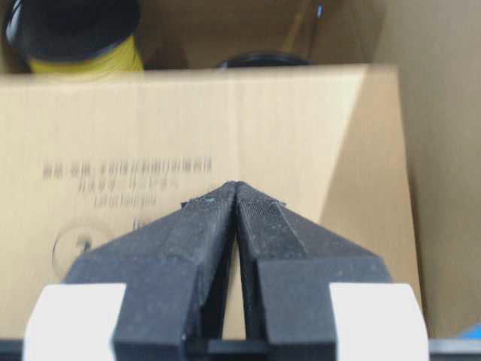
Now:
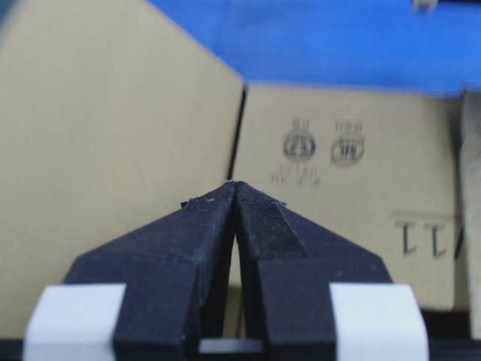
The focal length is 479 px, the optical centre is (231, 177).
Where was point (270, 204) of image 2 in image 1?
on the gripper
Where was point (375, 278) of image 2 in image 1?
on the gripper
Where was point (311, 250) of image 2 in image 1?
on the gripper
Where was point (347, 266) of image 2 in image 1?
on the gripper
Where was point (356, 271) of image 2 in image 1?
on the gripper
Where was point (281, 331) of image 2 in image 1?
on the gripper
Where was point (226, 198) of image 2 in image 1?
on the gripper
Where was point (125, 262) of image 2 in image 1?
on the gripper
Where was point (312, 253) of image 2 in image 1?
on the gripper
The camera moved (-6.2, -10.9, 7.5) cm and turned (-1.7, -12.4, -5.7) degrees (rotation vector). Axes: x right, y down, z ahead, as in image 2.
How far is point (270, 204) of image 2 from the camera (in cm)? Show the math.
In image 1: it moves with the camera, so can't triangulate
Depth by eye ~ 12.6 cm
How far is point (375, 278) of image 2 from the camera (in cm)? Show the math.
In image 1: it moves with the camera, so can't triangulate
Depth by eye ~ 7.1 cm
